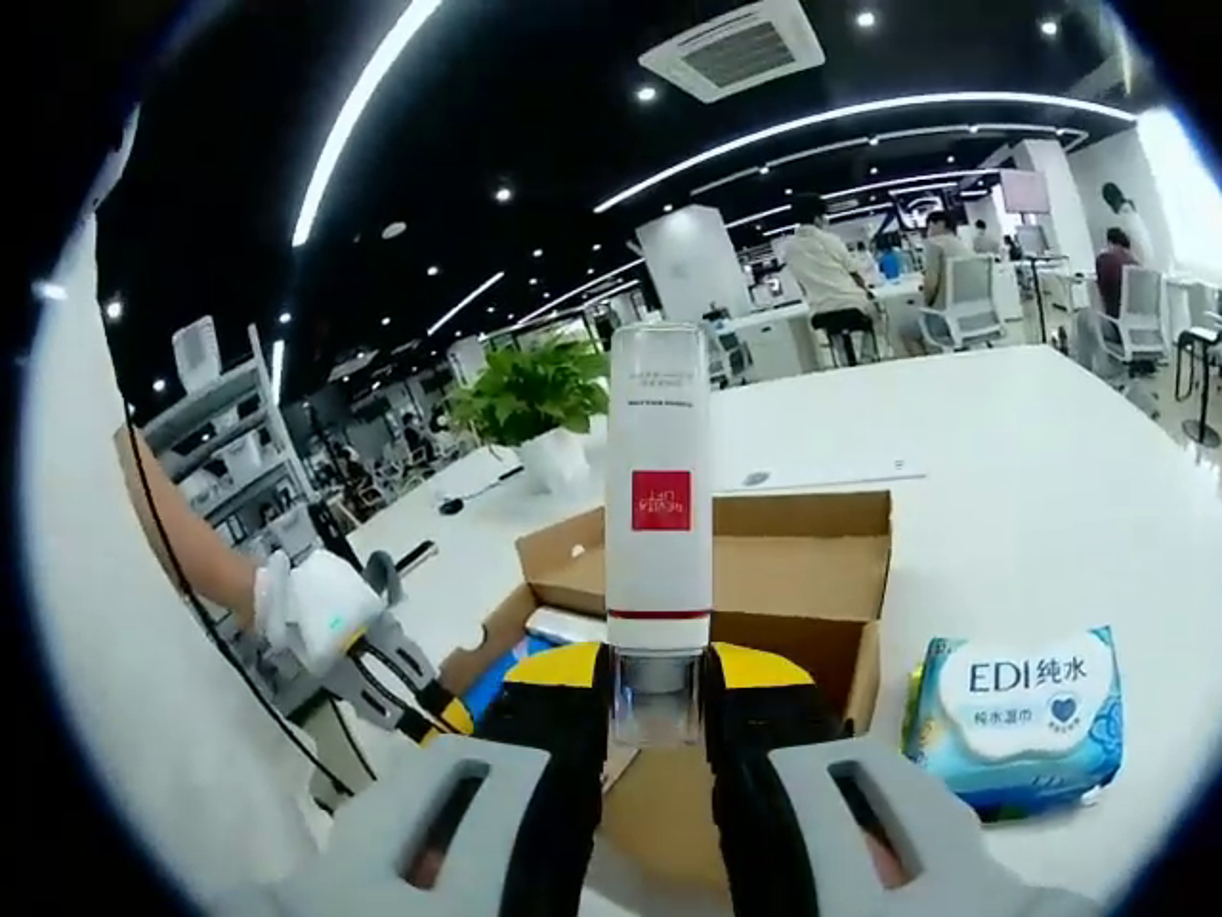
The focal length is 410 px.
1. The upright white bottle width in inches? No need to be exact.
roughly 1 inch
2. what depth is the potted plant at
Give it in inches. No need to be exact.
roughly 30 inches
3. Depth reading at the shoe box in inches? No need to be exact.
roughly 12 inches
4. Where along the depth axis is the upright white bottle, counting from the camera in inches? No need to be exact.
roughly 4 inches
